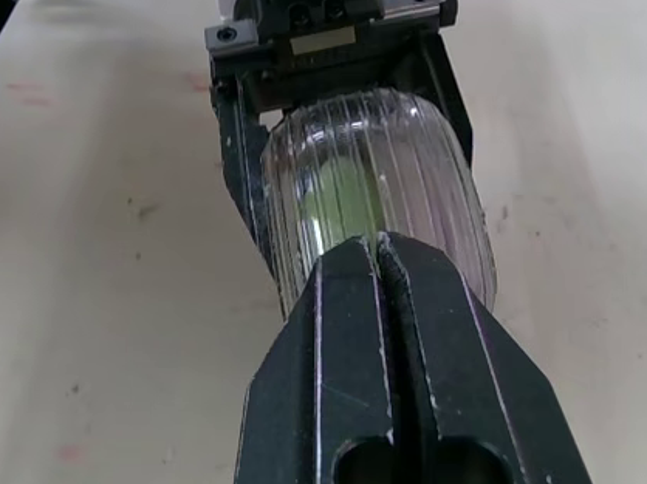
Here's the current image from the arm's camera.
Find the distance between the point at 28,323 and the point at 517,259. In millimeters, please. Around 182 mm, point to point.
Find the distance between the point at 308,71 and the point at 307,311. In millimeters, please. Around 120 mm, point to point.
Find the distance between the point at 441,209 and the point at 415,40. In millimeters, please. Around 67 mm, point to point.
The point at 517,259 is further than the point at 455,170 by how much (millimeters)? The point at 517,259 sits 77 mm further back.
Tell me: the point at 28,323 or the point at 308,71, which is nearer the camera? The point at 308,71 is closer to the camera.
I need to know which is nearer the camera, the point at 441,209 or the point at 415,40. The point at 441,209 sits closer.
